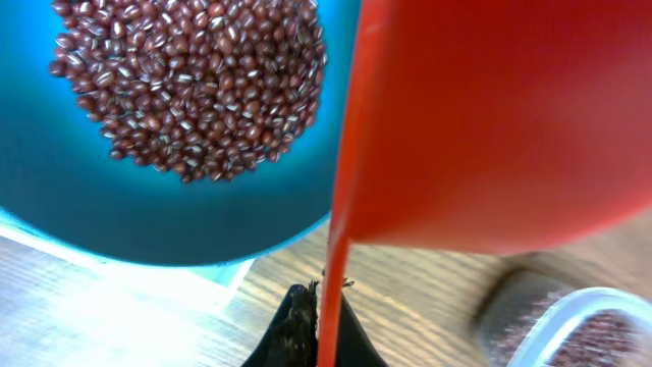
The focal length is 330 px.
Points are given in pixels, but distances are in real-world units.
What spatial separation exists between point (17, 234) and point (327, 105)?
0.20 metres

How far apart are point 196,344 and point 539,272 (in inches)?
11.41

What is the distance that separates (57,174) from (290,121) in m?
0.10

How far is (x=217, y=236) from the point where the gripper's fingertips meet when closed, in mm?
64

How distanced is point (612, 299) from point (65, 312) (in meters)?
0.36

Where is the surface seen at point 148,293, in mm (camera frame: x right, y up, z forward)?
(-122, -77, 229)

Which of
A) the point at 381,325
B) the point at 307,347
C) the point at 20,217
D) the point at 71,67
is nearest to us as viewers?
the point at 307,347

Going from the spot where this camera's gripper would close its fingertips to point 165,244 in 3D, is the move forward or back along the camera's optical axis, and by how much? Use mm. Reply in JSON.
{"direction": "forward", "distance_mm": 38}

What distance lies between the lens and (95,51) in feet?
0.48

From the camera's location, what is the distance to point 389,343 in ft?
0.90

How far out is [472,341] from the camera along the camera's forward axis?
291 millimetres

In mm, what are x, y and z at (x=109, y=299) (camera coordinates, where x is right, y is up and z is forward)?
(-147, -80, 225)

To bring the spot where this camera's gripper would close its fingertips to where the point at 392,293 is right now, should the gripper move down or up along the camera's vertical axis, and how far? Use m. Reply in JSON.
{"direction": "down", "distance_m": 0.054}

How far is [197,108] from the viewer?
15.9cm

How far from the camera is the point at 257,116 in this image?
0.545ft

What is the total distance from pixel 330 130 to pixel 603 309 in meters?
0.21

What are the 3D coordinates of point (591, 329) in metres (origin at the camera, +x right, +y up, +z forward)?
(0.222, -0.122, 0.271)

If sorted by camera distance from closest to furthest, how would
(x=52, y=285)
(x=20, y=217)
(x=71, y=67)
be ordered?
(x=20, y=217)
(x=71, y=67)
(x=52, y=285)

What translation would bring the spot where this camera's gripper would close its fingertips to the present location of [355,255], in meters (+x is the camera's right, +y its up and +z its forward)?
(0.024, -0.021, 0.157)

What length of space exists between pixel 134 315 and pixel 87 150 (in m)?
0.14

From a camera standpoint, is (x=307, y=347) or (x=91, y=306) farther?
(x=91, y=306)

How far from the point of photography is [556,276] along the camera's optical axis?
292 millimetres

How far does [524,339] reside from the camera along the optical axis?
220mm

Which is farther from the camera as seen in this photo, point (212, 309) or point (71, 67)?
point (212, 309)

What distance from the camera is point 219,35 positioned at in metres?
0.15

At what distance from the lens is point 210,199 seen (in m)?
0.16
